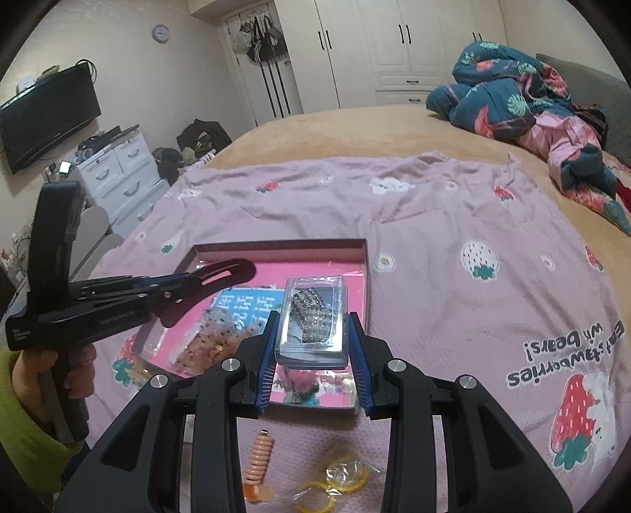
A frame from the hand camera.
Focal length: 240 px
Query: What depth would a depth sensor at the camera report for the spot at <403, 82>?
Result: 181.7 cm
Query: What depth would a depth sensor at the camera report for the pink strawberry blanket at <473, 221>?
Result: 34.2 cm
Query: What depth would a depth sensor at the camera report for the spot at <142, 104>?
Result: 134.9 cm
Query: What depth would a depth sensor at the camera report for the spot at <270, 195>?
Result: 53.0 cm
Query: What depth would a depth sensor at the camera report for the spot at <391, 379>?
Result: 7.0 cm
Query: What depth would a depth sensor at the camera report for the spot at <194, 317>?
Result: 32.6 cm
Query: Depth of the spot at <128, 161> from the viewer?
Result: 108.5 cm
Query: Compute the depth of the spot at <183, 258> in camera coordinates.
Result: 41.8 cm
